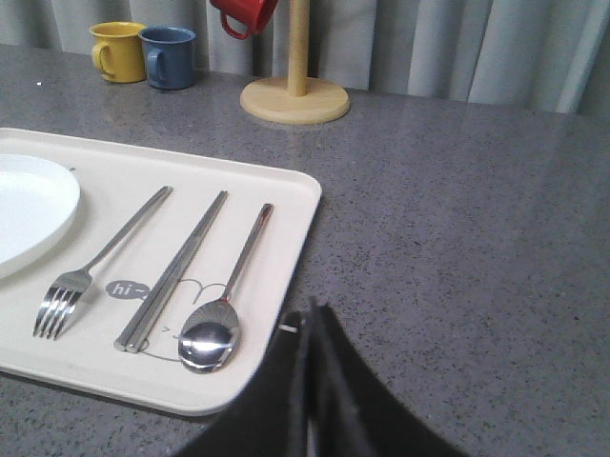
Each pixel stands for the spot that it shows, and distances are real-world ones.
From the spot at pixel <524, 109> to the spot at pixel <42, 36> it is 0.77 meters.
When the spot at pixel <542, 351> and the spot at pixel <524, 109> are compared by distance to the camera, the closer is the spot at pixel <542, 351>.
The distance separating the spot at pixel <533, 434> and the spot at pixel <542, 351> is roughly 0.06 meters.
